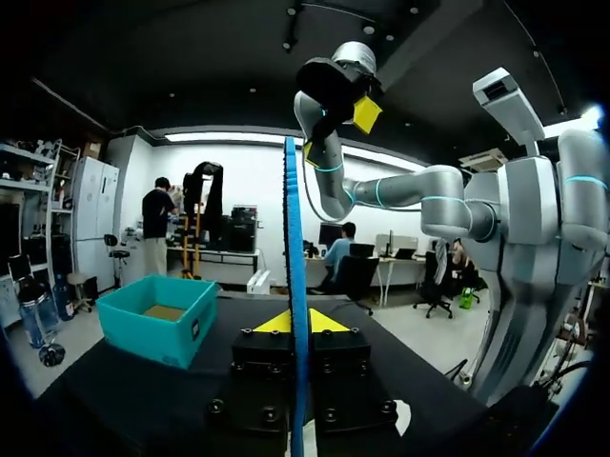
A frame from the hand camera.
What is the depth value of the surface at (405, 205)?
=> Approx. 51 centimeters
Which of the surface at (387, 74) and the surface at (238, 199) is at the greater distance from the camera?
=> The surface at (238, 199)
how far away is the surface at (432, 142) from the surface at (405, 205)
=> Approx. 407 centimeters
